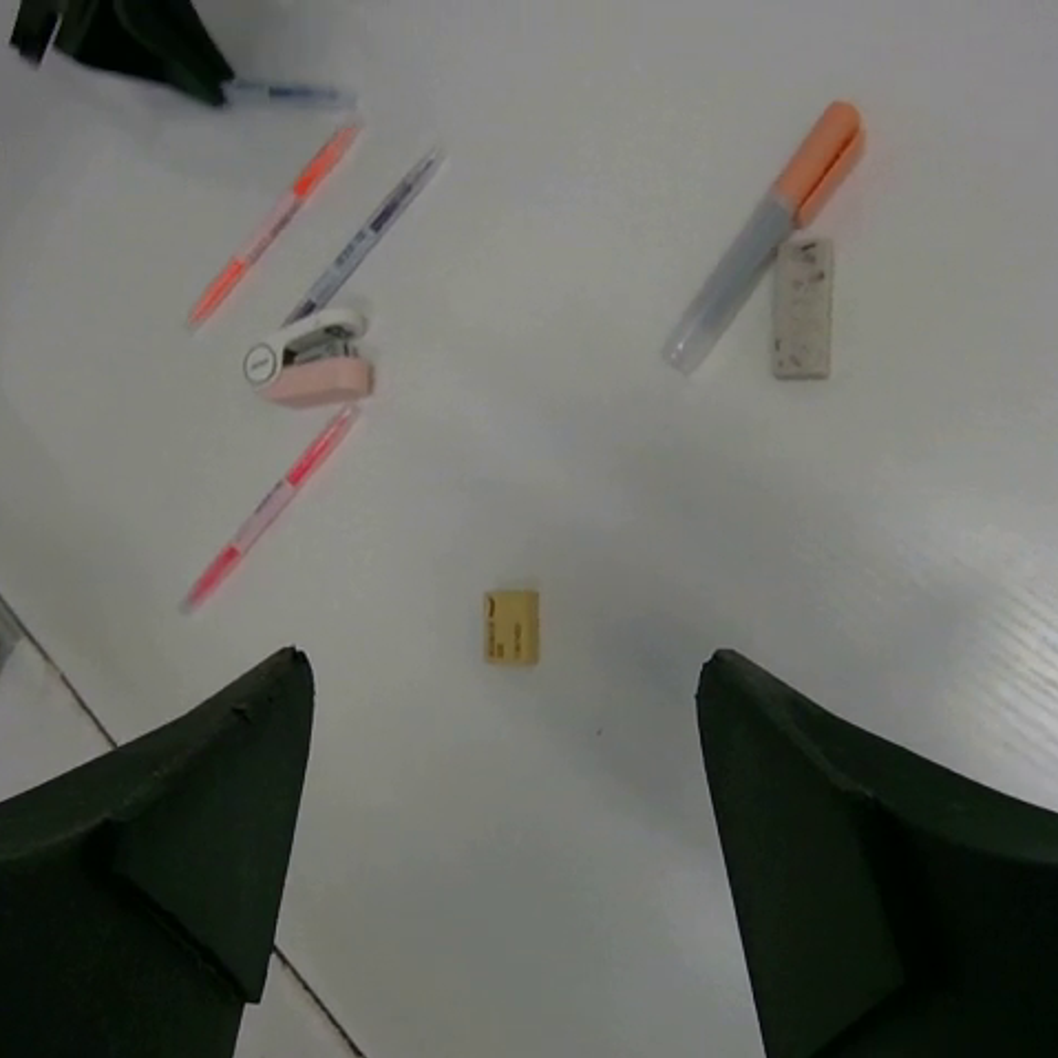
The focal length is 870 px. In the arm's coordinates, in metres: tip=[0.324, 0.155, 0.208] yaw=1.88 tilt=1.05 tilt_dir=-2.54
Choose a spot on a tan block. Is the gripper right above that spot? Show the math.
Tan block: at (513, 626)
Going straight down, the gripper lands at: (759, 655)
Error right in the image ≈ -0.103 m
Error up in the image ≈ 0.012 m
Image right, in the arm's axes = (cos(yaw), sin(yaw)) = (cos(1.88), sin(1.88)) = (-0.304, 0.953)
Image up, in the arm's axes = (-sin(yaw), cos(yaw)) = (-0.953, -0.304)
Move = error right × image right + error up × image up = -0.103 × (-0.304, 0.953) + 0.012 × (-0.953, -0.304) = (0.020, -0.102) m
Goal = tip + move = (0.324, 0.155) + (0.020, -0.102) = (0.344, 0.053) m
Length of the move = √(0.020² + (-0.102)²) = 0.104 m
Lined up (within 0.02 m)? 0.104 ≥ 0.02, so no
